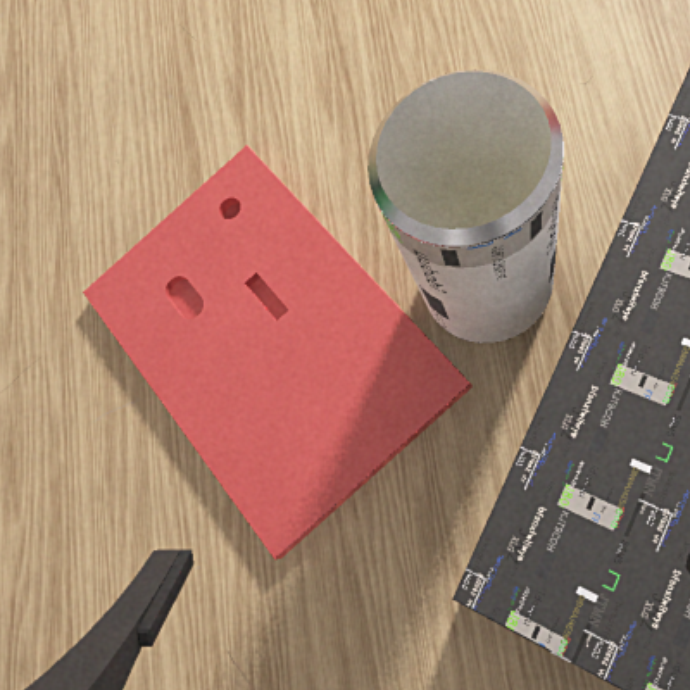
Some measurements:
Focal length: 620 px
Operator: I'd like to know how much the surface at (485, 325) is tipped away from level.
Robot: 90 deg
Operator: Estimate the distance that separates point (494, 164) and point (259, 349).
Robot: 175mm
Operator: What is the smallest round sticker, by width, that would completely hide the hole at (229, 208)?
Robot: 14mm
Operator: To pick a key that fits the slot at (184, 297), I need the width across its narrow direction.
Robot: 15mm
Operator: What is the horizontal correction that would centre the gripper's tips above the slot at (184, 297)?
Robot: 211mm
